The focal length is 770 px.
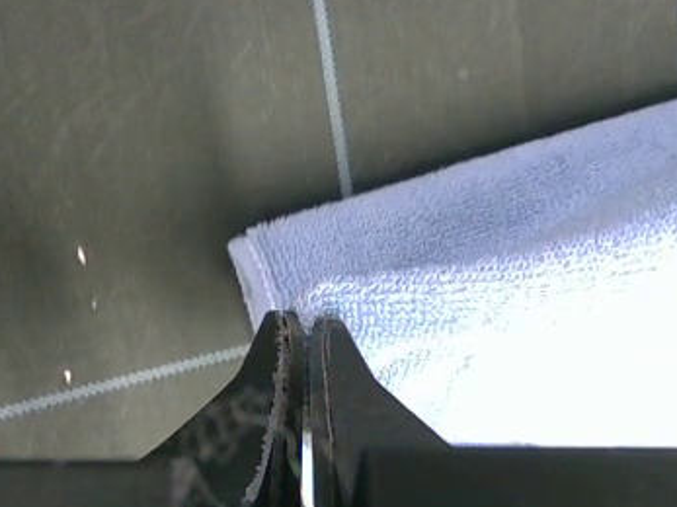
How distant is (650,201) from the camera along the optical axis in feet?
0.612

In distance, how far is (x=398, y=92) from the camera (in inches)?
7.88

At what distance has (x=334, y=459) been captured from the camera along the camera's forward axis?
8.0 centimetres

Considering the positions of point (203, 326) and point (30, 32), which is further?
point (203, 326)

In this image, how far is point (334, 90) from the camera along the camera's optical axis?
0.638 feet

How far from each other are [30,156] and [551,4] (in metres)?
0.140

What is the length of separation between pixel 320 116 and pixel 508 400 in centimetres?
9.2

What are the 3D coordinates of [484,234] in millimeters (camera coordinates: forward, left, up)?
(185, -35, 4)

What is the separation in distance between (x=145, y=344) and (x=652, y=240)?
127mm

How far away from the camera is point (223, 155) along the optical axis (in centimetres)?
19.0

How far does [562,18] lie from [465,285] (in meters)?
0.091

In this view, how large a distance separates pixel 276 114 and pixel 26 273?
72 mm

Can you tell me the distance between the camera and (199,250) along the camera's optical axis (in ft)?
0.636

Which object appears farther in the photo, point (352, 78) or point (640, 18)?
point (640, 18)

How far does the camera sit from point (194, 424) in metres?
0.093

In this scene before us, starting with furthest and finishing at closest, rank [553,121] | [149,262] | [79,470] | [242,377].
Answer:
[553,121] > [149,262] > [242,377] > [79,470]

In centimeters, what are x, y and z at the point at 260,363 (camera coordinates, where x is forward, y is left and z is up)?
(11.7, 1.2, -1.7)

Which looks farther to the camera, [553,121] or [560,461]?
[553,121]

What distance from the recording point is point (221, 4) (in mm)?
181

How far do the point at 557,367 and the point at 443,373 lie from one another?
38 mm

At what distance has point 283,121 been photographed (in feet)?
0.632

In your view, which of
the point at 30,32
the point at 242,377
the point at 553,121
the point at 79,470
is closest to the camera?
the point at 79,470

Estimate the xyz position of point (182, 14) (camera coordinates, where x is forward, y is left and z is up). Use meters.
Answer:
(0.179, 0.037, 0.056)
